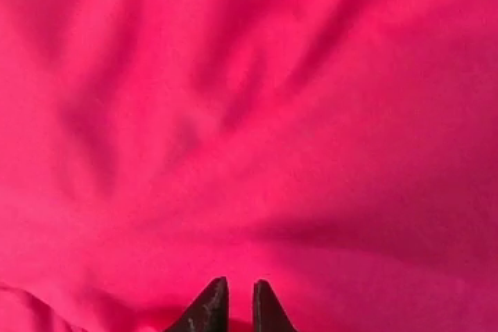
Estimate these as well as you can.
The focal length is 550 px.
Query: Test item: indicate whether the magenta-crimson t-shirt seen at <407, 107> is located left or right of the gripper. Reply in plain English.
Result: Relative to my fingers, the magenta-crimson t-shirt seen at <407, 107> is on my right.
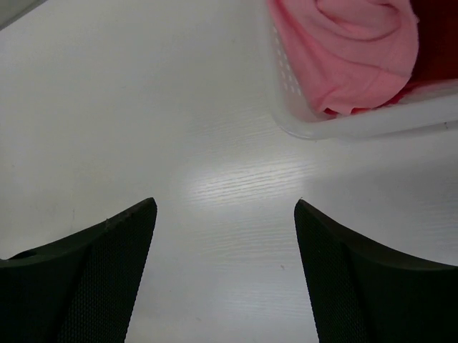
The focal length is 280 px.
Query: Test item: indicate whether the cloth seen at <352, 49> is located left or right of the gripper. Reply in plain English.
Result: Relative to my fingers, the cloth seen at <352, 49> is on my right.
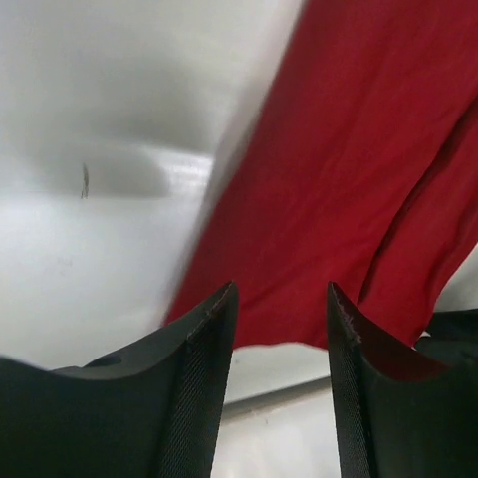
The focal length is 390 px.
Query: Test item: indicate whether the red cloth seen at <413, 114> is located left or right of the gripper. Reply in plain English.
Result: Relative to my fingers, the red cloth seen at <413, 114> is on my right.
